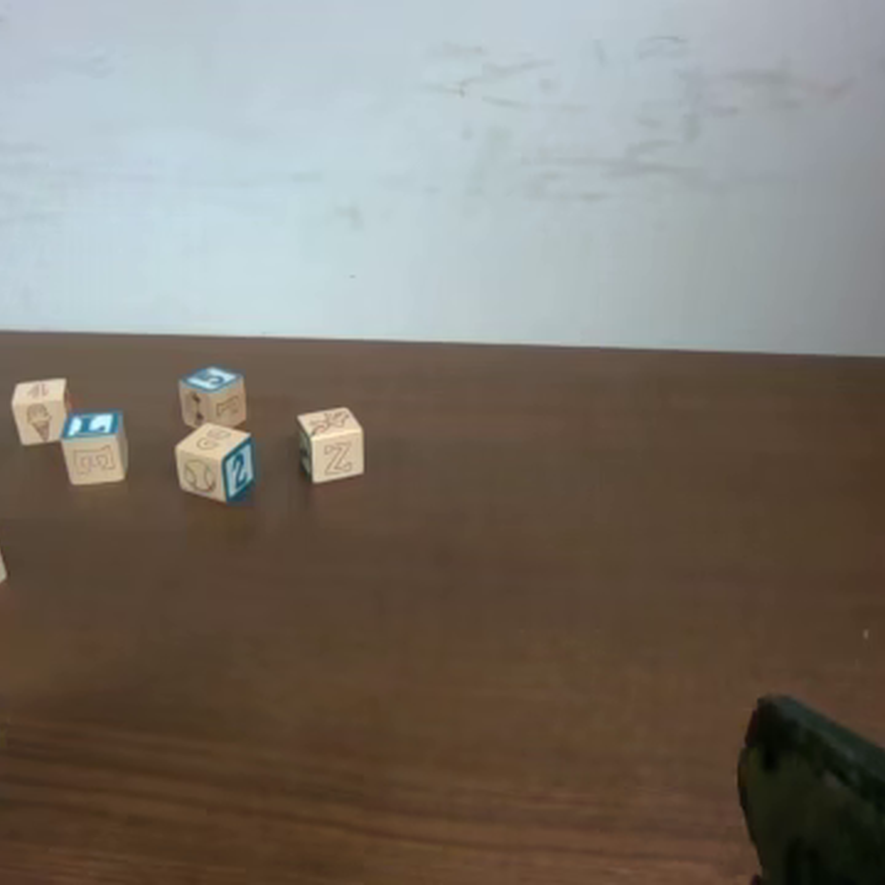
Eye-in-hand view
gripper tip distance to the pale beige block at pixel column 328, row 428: 35.3 cm
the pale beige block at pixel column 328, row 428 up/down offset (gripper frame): down by 10.8 cm
